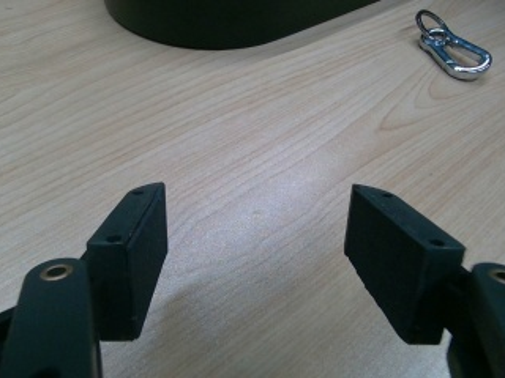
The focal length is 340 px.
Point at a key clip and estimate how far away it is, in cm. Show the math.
Position in the image: (436, 40)
Endpoints: (418, 27), (482, 73)
Size in the image = sqrt((482 - 418)^2 + (73 - 27)^2) = 79 px
Real size ≈ 5.0 cm
Distance = focal length * real size / size in the image = 340 * 5.0 / 79 = 21.5 cm
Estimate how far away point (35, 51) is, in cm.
20.0
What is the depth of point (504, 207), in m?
0.144
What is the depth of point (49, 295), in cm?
5.9
